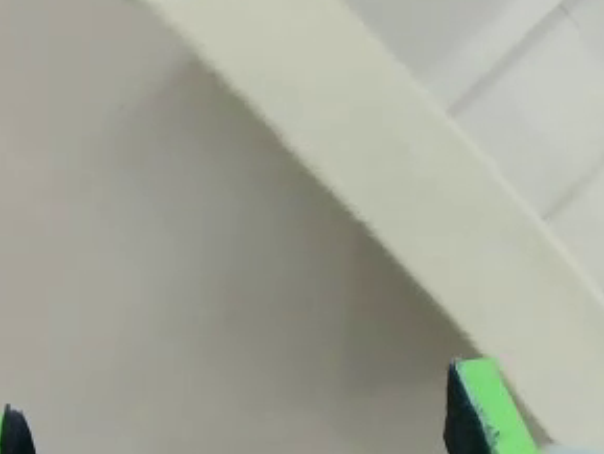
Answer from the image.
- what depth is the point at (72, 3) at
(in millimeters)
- Roughly 481 millimeters from the viewpoint.
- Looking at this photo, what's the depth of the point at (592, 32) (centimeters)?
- Approximately 46.7 centimeters.
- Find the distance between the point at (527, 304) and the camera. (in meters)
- The point at (527, 304) sits about 0.326 meters away.
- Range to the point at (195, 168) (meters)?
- Looks like 0.479 meters.
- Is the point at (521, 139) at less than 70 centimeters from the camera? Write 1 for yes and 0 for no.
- 1
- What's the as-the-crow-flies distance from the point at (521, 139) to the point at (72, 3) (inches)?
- I get 12.3 inches.
